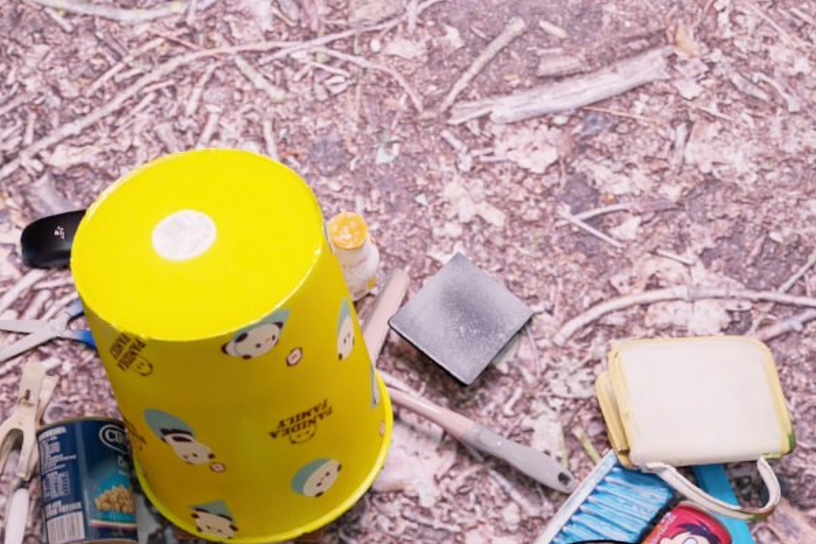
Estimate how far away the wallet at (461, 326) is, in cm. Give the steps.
Edge pixels: (425, 281), (506, 349)
Actual size ≈ 9.9 cm
Apparent size = √((506 − 425)² + (349 − 281)²) = 106 px
Focal length ≈ 1250 px
Depth = focal length × actual size / apparent size = 1250 × 9.9 / 106 = 116.7 cm
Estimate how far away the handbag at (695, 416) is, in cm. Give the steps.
Edge pixels: (606, 428), (793, 428)
Actual size ≈ 16.9 cm
Apparent size = 793 − 606 = 187 px
Depth = focal length × actual size / apparent size = 1250 × 16.9 / 187 = 113.0 cm
